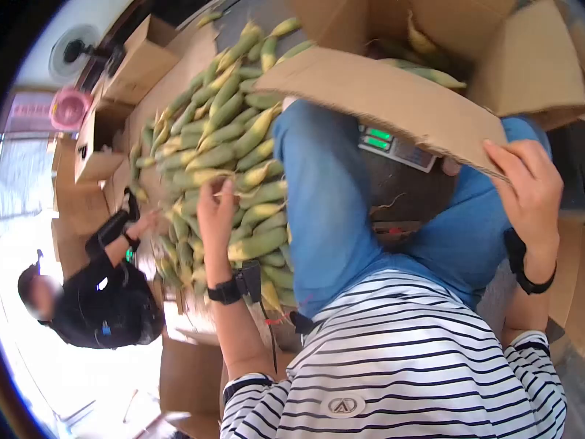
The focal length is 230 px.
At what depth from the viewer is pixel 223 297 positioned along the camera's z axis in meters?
0.324

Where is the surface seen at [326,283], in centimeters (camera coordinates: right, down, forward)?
(5.3, 10.1, 34.5)

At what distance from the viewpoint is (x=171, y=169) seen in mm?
835

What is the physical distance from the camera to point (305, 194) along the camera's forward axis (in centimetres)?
28.4

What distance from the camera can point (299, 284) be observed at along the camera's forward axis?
385mm

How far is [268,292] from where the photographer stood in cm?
72.6

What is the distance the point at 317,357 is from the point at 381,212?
0.759m

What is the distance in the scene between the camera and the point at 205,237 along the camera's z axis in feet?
1.066

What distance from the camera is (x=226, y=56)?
721 mm

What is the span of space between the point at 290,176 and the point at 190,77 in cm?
116.2

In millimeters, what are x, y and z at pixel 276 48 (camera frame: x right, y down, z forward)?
(-94, -690, 715)

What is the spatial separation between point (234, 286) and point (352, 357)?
0.211m

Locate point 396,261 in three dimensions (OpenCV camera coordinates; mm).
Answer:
(184, 75, 364)

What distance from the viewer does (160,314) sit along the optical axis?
84.2 centimetres

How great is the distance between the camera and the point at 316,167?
0.264m

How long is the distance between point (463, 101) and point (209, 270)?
42.7cm
